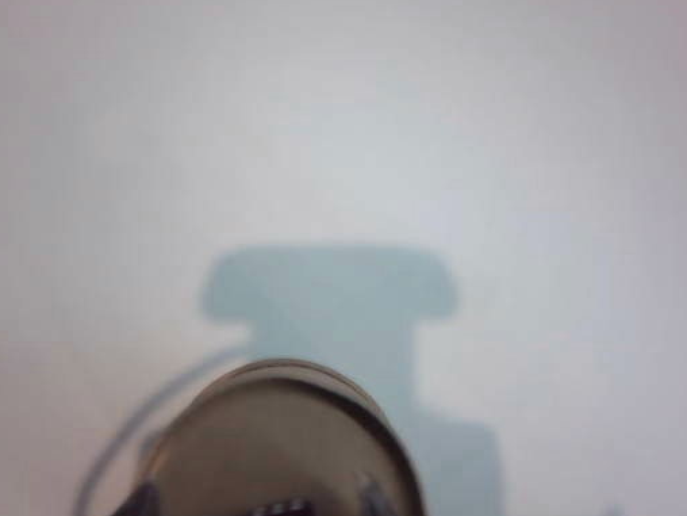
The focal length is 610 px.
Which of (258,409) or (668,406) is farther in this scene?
(668,406)

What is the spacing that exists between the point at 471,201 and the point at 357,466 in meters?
0.141

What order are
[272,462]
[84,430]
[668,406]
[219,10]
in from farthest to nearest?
[219,10] > [668,406] > [84,430] > [272,462]

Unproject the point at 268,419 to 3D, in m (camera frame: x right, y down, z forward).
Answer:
(-0.014, 0.030, 0.116)

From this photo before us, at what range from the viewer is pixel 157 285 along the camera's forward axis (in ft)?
0.700

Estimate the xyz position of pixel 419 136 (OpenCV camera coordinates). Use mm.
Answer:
(30, -47, 238)

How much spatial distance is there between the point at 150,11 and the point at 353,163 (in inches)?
4.01

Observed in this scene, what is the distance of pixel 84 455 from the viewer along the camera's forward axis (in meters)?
0.198

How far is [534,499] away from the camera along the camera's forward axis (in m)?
0.209

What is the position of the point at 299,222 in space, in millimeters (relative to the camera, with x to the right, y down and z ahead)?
(-16, -13, 225)

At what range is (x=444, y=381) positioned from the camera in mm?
216

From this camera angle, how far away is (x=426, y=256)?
22.6cm

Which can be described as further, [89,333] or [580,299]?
[580,299]

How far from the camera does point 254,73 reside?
23.8 cm

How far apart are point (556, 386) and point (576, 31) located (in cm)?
14.5

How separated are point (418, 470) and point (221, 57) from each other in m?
0.169

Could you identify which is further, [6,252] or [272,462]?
[6,252]

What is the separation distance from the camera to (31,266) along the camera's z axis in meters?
0.211

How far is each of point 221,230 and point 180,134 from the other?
0.041 meters

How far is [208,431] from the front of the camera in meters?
0.114

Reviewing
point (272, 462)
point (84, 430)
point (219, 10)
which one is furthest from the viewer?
point (219, 10)

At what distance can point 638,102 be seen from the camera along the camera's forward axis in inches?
9.90

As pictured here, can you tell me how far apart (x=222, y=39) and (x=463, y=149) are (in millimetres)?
104
